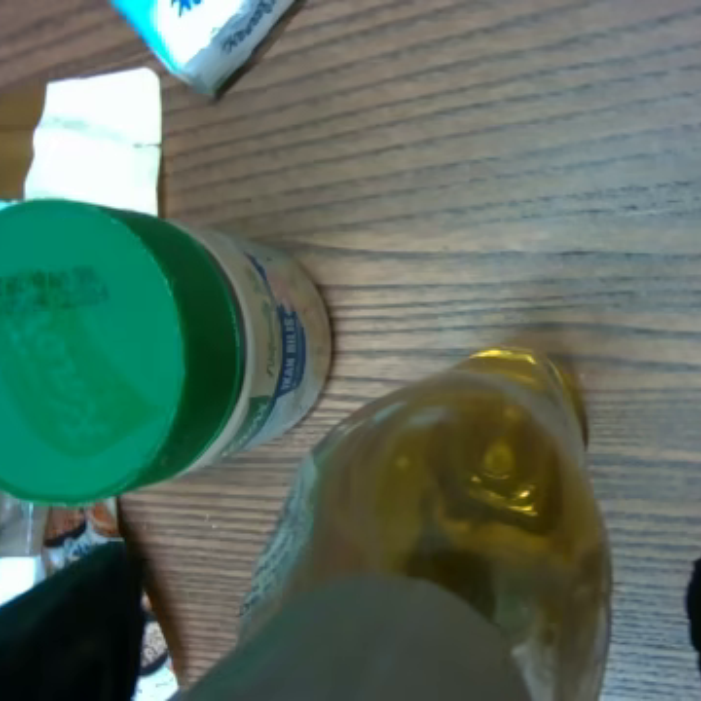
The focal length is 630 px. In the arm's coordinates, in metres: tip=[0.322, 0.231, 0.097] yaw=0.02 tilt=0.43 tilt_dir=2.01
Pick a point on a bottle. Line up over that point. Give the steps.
Bottle: at (441, 497)
Spot straight below the gripper: (496, 447)
Error right in the picture ≈ 0.005 m, ignoring height (the point only appears left of the landing spot because of the viewpoint)
Error up in the picture ≈ 0.019 m, ignoring height (the point only appears below the landing spot because of the viewpoint)
Picture right, in the arm's axes = (cos(yaw), sin(yaw)) = (cos(0.02), sin(0.02)) = (1.000, 0.020)
Picture up, in the arm's axes = (-sin(yaw), cos(yaw)) = (-0.020, 1.000)
Move = error right · picture right + error up · picture up = 0.005 · (1.000, 0.020) + 0.019 · (-0.020, 1.000) = (0.005, 0.019) m
New position = tip + move = (0.322, 0.231) + (0.005, 0.019) = (0.327, 0.250) m
Length of the move = √(0.005² + 0.019²) = 0.01965 m
Lined up before moving (within 0.02 m)? 0.01965 < 0.02, so yes
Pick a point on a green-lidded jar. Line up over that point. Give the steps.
Green-lidded jar: at (129, 332)
Spot straight below the gripper: (496, 447)
Error right in the picture ≈ -0.068 m
Error up in the picture ≈ 0.036 m
Picture right, in the arm's axes = (cos(yaw), sin(yaw)) = (cos(0.02), sin(0.02)) = (1.000, 0.020)
Picture up, in the arm's axes = (-sin(yaw), cos(yaw)) = (-0.020, 1.000)
Move = error right · picture right + error up · picture up = -0.068 · (1.000, 0.020) + 0.036 · (-0.020, 1.000) = (-0.069, 0.035) m
New position = tip + move = (0.322, 0.231) + (-0.069, 0.035) = (0.253, 0.266) m
Length of the move = √((-0.069)² + 0.035²) = 0.077 m
Lined up before moving (within 0.02 m)? 0.077 ≥ 0.02, so no
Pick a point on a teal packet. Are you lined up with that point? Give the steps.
Teal packet: at (201, 36)
Spot straight below the gripper: (496, 447)
Error right in the picture ≈ -0.088 m
Error up in the picture ≈ 0.124 m
Picture right, in the arm's axes = (cos(yaw), sin(yaw)) = (cos(0.02), sin(0.02)) = (1.000, 0.020)
Picture up, in the arm's axes = (-sin(yaw), cos(yaw)) = (-0.020, 1.000)
Move = error right · picture right + error up · picture up = -0.088 · (1.000, 0.020) + 0.124 · (-0.020, 1.000) = (-0.090, 0.122) m
New position = tip + move = (0.322, 0.231) + (-0.090, 0.122) = (0.232, 0.353) m
Length of the move = √((-0.090)² + 0.122²) = 0.152 m
Lined up (within 0.02 m)? 0.152 ≥ 0.02, so no
